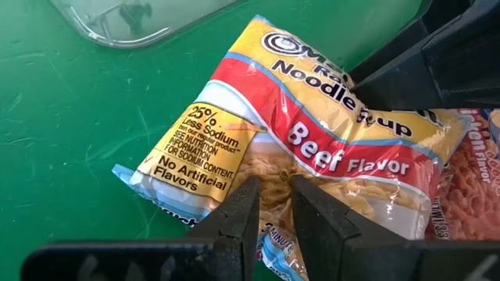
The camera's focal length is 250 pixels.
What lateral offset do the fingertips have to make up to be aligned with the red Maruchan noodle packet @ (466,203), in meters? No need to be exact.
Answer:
0.10 metres to the right
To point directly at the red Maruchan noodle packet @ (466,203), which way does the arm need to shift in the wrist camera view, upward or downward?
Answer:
Down
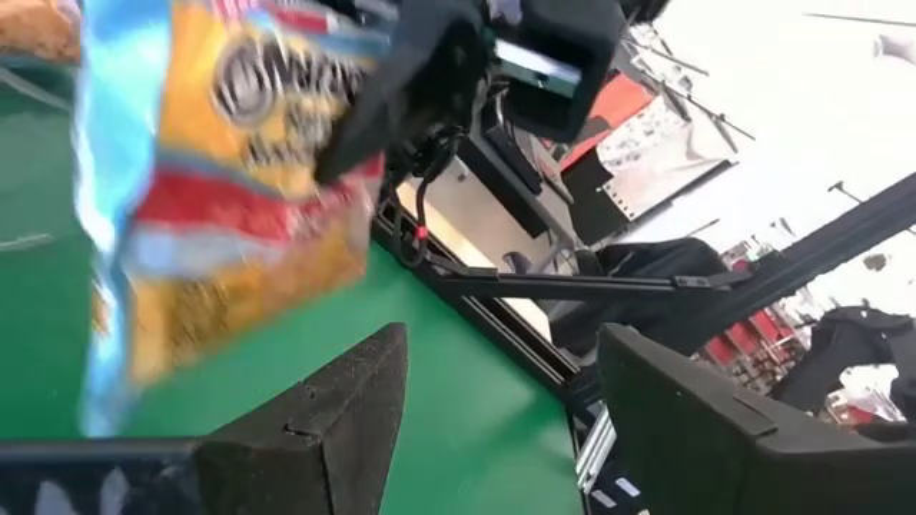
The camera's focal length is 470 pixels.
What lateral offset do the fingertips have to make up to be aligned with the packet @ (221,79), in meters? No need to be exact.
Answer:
0.07 metres to the left
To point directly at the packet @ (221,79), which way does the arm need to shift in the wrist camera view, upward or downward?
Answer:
Up
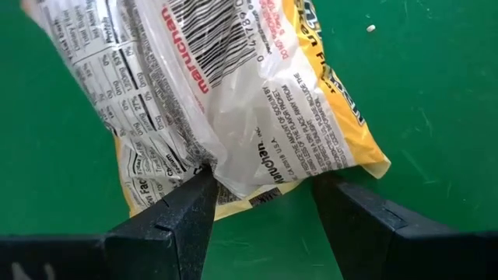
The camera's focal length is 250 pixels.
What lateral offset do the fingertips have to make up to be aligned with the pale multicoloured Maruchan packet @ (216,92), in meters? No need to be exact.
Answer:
0.02 metres to the left
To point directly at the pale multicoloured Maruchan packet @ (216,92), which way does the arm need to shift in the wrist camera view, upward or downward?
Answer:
Up
